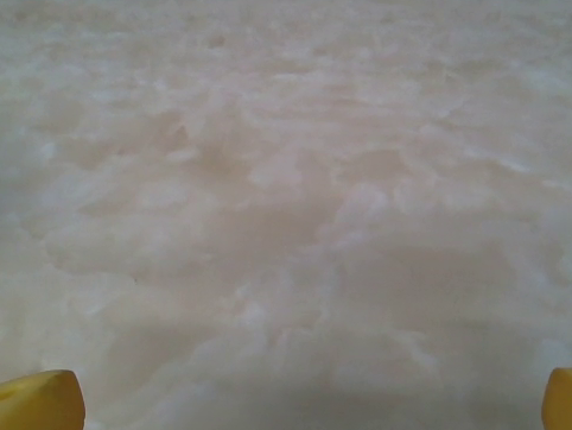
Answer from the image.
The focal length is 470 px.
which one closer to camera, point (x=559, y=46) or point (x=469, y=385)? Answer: point (x=469, y=385)
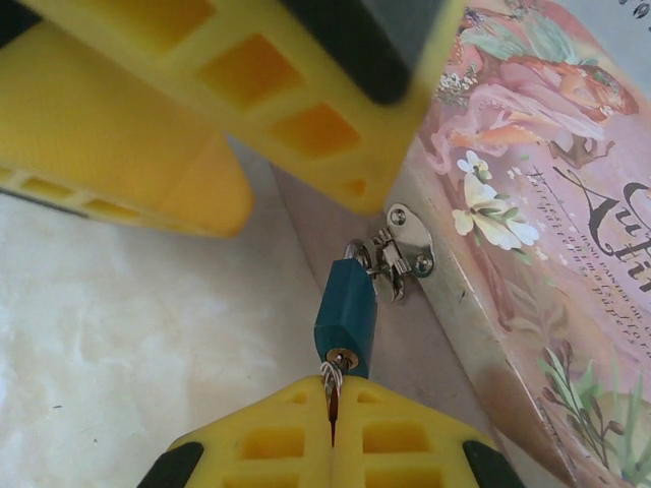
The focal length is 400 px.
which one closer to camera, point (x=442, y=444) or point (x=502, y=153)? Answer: point (x=442, y=444)
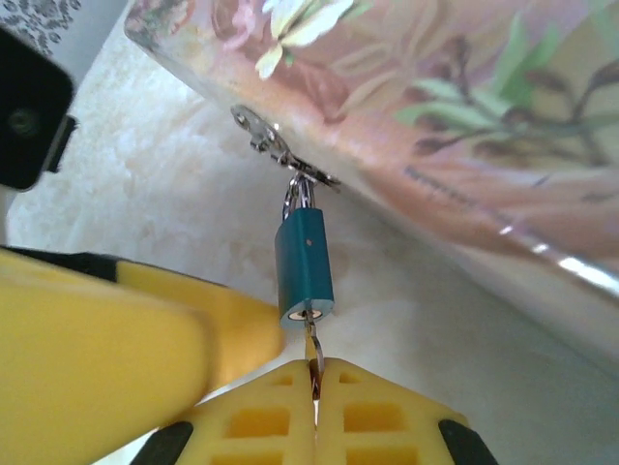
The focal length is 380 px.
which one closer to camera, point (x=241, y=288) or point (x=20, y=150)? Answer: point (x=20, y=150)
